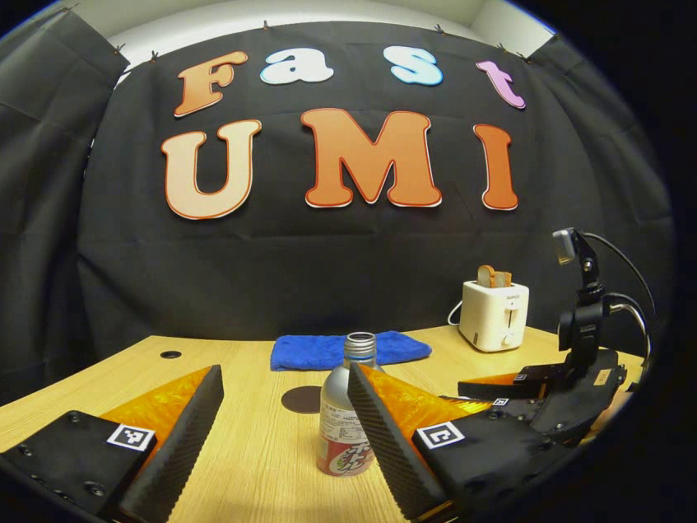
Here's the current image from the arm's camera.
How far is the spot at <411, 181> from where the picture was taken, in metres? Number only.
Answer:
0.635
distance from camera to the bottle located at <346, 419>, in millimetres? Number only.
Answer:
180
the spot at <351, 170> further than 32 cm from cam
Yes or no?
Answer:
Yes
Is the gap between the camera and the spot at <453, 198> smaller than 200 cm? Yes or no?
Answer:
Yes
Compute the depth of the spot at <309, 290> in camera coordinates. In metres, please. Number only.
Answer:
0.624
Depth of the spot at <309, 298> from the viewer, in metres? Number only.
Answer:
0.626
